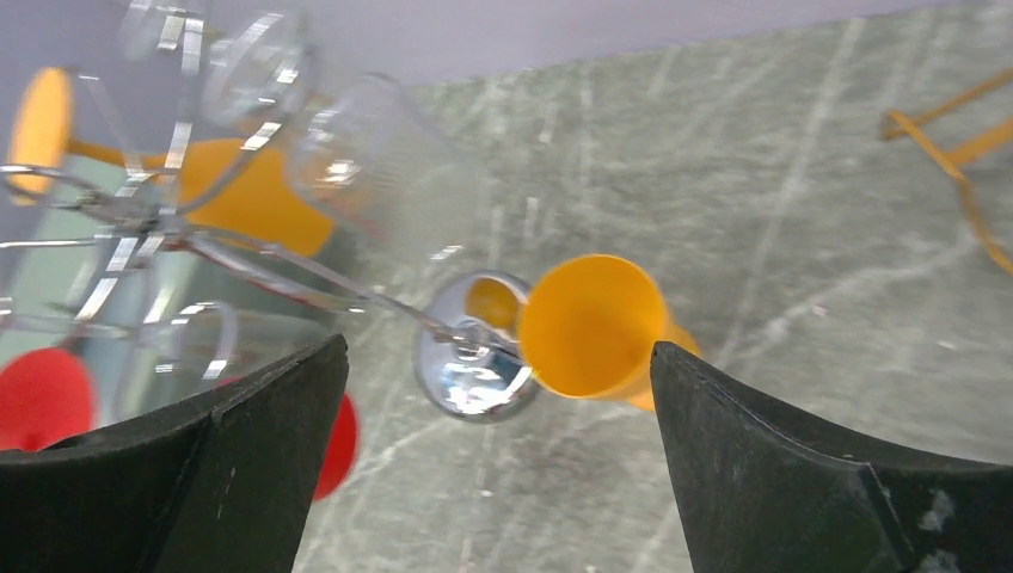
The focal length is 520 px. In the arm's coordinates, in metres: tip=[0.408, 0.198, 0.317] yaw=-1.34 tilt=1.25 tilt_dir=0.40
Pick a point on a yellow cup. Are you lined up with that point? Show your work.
Yellow cup: pixel (596, 316)
Spot straight below the gripper: (692, 421)
Error right in the picture ≈ -0.035 m
Error up in the picture ≈ 0.062 m
Picture right, in the arm's axes = (cos(yaw), sin(yaw)) = (cos(-1.34), sin(-1.34)) = (0.229, -0.973)
Picture up, in the arm's axes = (-sin(yaw), cos(yaw)) = (0.973, 0.229)
Move = error right * picture right + error up * picture up = -0.035 * (0.229, -0.973) + 0.062 * (0.973, 0.229) = (0.052, 0.048) m
Goal = tip + move = (0.408, 0.198) + (0.052, 0.048) = (0.460, 0.246) m
Distance to move = sqrt(0.052^2 + 0.048^2) = 0.071 m
Lined up (within 0.02 m)? 0.071 >= 0.02, so no
